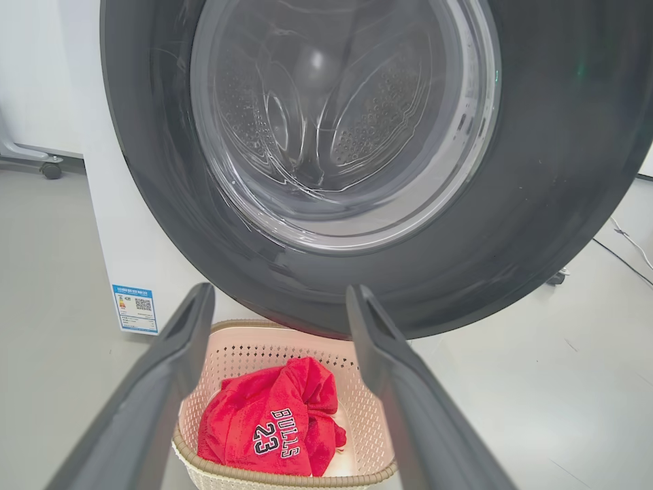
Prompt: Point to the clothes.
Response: x=266, y=429

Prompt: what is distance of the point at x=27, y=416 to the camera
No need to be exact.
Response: 39 cm

